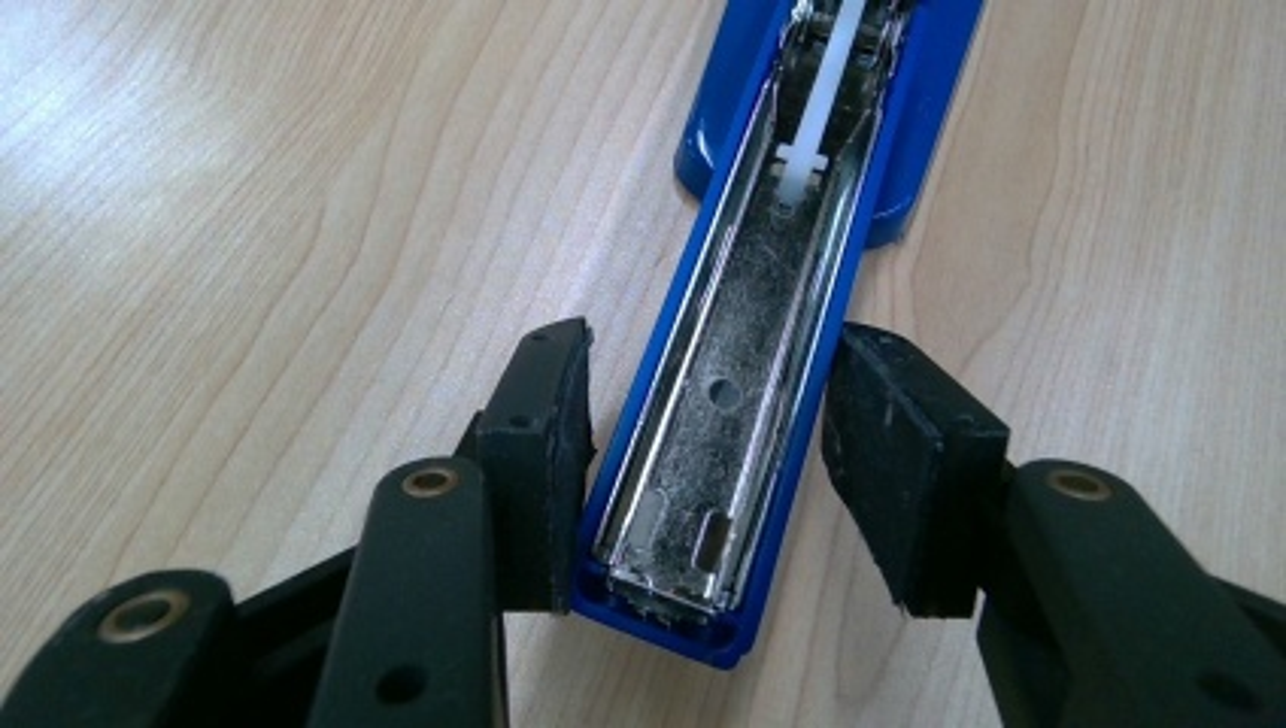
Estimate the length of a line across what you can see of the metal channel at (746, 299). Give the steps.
Physical size: about 2.0 cm
Edges: (691, 283), (821, 322)
Size in the image = sqrt((821 - 691)^2 + (322 - 283)^2) = 136 px
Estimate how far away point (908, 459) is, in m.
0.075
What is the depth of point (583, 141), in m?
0.144
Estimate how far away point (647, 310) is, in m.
0.131
